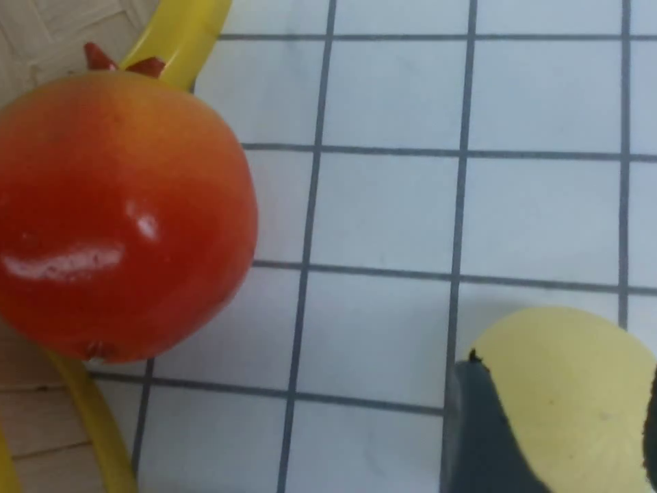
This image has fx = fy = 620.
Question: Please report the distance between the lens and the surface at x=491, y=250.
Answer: 19.4 cm.

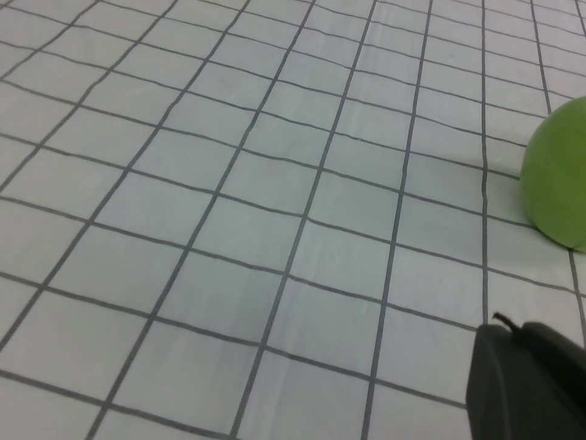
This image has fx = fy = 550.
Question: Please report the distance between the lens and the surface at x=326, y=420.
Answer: 20.8 cm.

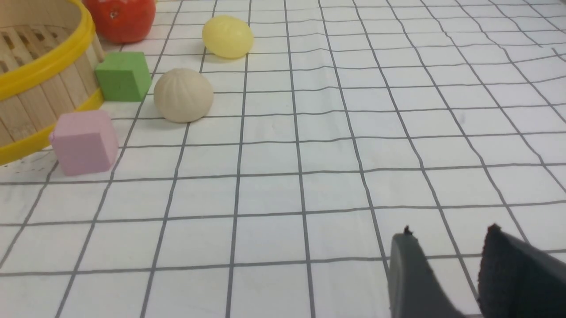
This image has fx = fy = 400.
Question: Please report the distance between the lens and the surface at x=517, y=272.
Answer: 10.0 cm.

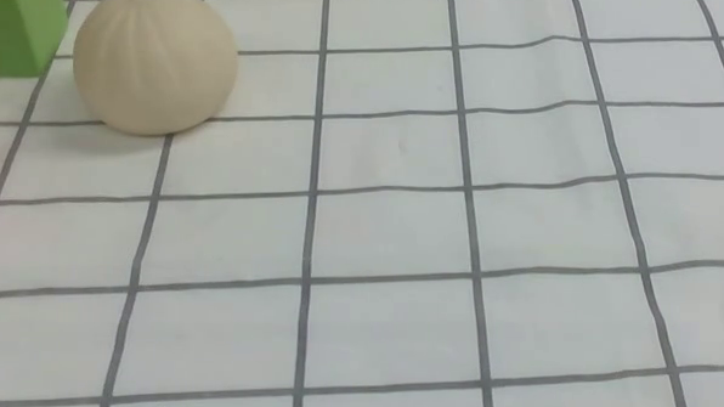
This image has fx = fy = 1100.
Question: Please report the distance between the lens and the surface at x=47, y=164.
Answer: 36.0 cm.

